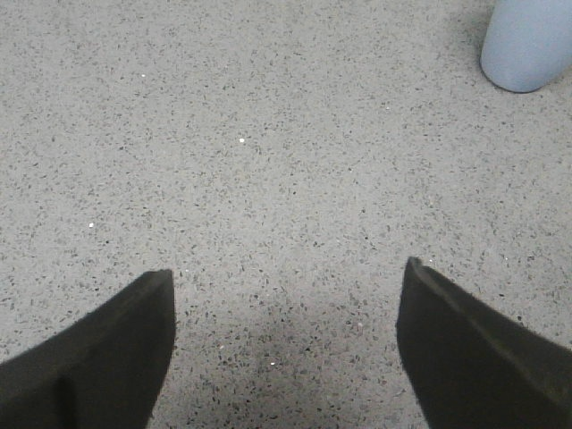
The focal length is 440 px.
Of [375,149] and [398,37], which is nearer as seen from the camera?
[375,149]

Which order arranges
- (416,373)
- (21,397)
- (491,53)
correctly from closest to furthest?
(21,397)
(416,373)
(491,53)

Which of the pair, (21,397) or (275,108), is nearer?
(21,397)

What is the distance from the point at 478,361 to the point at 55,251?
26.4 cm

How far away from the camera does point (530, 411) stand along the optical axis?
6.7 centimetres

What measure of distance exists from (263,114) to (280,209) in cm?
7.9

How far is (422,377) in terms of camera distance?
0.326 ft

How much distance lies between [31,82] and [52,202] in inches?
4.27

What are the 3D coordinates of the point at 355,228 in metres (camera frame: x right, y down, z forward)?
(0.045, 0.022, 0.288)

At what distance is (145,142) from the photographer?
31.3cm

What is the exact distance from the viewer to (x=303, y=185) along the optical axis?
301 millimetres

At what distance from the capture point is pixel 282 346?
0.826ft

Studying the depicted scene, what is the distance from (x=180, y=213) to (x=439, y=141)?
191 millimetres

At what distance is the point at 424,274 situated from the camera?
0.342 ft

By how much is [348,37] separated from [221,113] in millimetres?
129

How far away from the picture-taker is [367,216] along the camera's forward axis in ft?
0.957

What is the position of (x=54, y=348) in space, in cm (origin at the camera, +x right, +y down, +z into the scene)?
(-3.9, 2.6, 7.5)

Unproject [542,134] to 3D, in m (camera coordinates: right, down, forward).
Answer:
(0.189, -0.044, 0.327)

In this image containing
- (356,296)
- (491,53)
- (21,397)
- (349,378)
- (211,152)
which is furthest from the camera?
(491,53)

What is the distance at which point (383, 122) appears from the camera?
328 millimetres

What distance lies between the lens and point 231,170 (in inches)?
12.01

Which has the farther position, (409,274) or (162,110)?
(162,110)

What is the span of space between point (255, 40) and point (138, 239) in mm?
189
